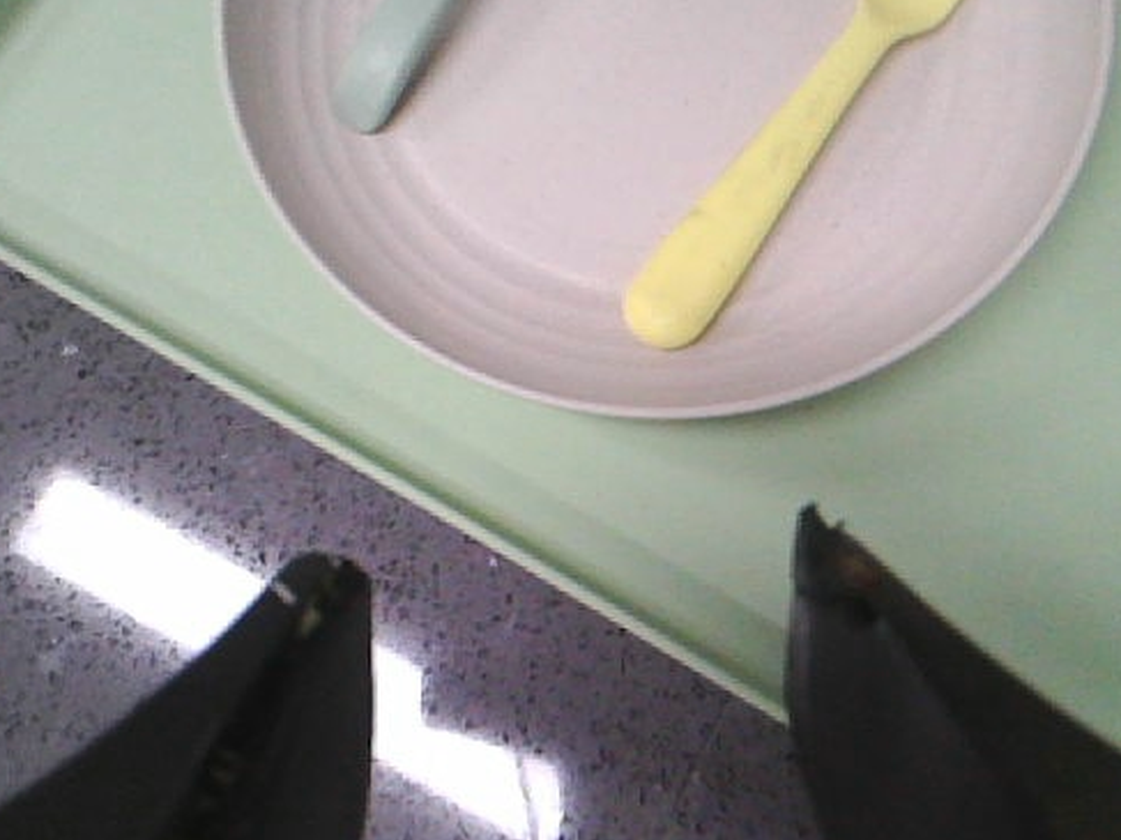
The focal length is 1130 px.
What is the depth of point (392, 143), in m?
0.31
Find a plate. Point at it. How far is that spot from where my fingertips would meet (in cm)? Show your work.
Where the fingertips would meet: at (581, 629), depth ≈ 11.7 cm
Plate: at (629, 35), depth ≈ 31.4 cm
Forward = object depth - fingertip depth = 31.4 - 11.7 = 19.7 cm
Right of the fingertips ≈ 1.8 cm
Down from the fingertips ≈ -11.0 cm
Straight-line distance = sqrt(forward^2 + right^2 + down^2) = sqrt(19.7^2 + 1.8^2 + (-11.0)^2) = 22.6 cm
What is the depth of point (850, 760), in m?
0.10
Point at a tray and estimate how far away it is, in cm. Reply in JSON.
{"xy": [1073, 472], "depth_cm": 28.2}
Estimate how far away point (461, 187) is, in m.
0.30
